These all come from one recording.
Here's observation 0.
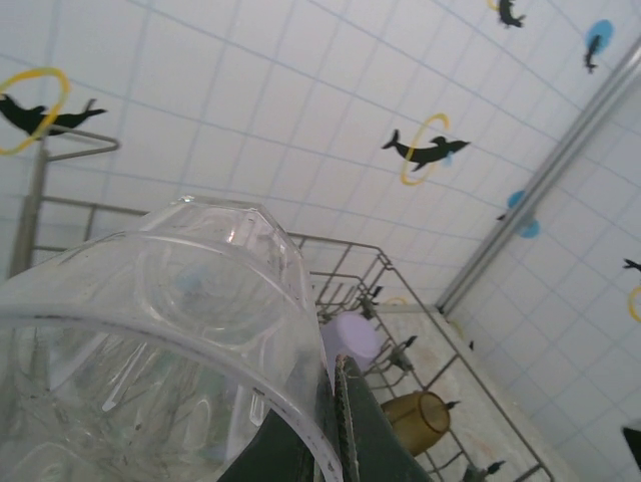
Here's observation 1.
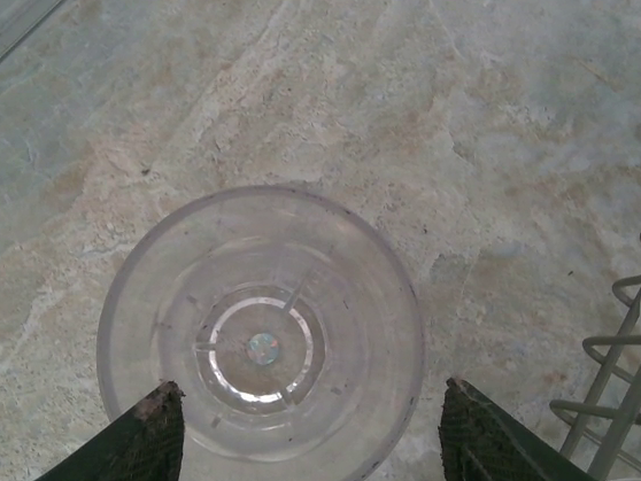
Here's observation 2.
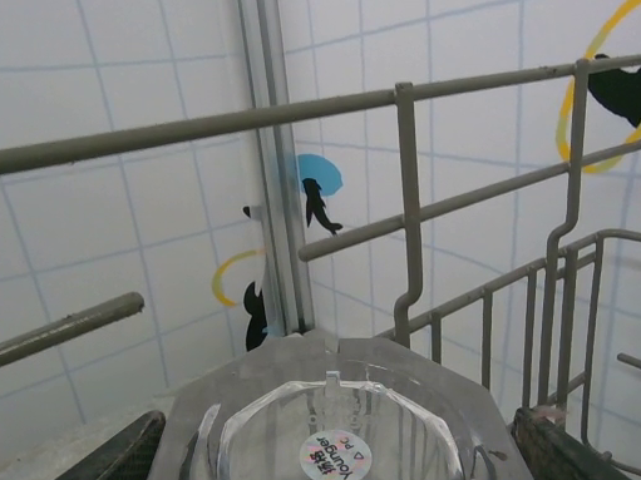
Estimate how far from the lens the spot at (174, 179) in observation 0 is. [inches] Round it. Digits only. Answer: 19
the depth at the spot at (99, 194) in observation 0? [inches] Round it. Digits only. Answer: 18
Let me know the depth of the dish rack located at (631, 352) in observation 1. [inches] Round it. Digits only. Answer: 9
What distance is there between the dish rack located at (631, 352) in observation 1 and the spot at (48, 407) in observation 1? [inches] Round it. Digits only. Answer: 11
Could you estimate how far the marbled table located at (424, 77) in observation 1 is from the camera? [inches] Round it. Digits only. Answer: 10
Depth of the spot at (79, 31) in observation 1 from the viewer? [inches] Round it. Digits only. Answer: 9
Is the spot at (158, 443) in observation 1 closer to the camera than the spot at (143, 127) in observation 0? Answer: yes
